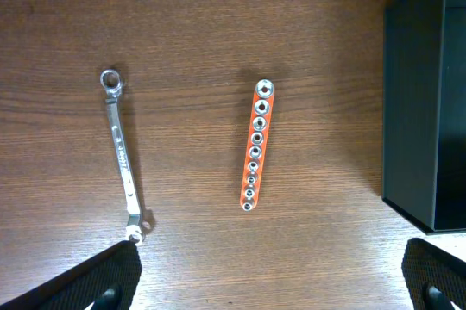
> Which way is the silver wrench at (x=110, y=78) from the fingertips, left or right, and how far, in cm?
14.9 cm left
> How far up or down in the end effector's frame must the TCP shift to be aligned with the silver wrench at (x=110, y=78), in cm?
2.3 cm up
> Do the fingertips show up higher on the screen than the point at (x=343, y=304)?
yes
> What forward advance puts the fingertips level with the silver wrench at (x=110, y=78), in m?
about 0.189 m
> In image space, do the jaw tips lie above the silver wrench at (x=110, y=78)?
no
